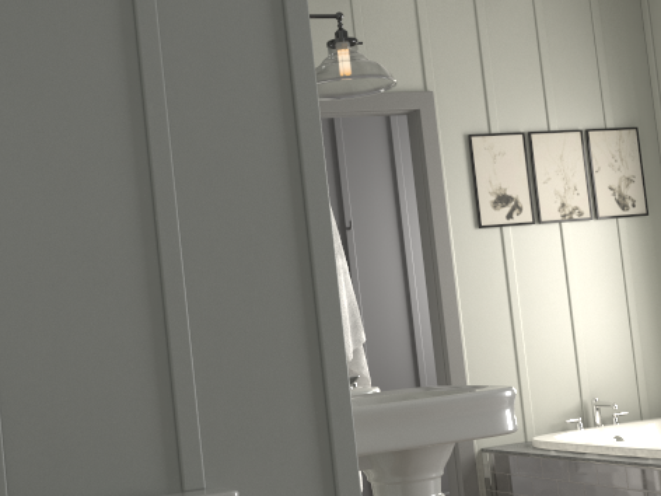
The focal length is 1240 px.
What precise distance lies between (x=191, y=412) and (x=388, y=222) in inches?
191

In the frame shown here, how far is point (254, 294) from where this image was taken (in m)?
2.64

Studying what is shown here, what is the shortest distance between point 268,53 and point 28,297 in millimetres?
746

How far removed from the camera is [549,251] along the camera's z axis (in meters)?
6.19

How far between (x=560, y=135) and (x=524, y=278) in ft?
2.49

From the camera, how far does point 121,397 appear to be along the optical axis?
250 centimetres

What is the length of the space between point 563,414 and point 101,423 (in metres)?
4.01

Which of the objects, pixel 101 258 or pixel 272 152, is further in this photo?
pixel 272 152

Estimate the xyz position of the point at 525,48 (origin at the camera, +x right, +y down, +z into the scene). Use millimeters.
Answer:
(980, -1001, 6267)

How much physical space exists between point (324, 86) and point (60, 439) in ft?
3.51

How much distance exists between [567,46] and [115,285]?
4322 millimetres

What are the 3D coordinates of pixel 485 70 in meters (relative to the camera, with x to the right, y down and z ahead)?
(0.76, -0.87, 6.15)

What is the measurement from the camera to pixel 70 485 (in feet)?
8.03

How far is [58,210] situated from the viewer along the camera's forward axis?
2.50 meters

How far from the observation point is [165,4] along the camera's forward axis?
2.63 meters

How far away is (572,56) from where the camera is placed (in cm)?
637

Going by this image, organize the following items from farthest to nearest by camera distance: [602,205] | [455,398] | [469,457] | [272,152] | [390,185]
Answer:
1. [390,185]
2. [602,205]
3. [469,457]
4. [455,398]
5. [272,152]

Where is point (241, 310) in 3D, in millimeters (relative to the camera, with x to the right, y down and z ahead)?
(-190, 133, 2623)

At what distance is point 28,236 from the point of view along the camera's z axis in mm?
2469

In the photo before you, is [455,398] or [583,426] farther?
[583,426]

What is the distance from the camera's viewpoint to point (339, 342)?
2687 millimetres

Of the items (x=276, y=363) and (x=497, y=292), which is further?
(x=497, y=292)

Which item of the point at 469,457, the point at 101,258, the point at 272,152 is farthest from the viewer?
the point at 469,457
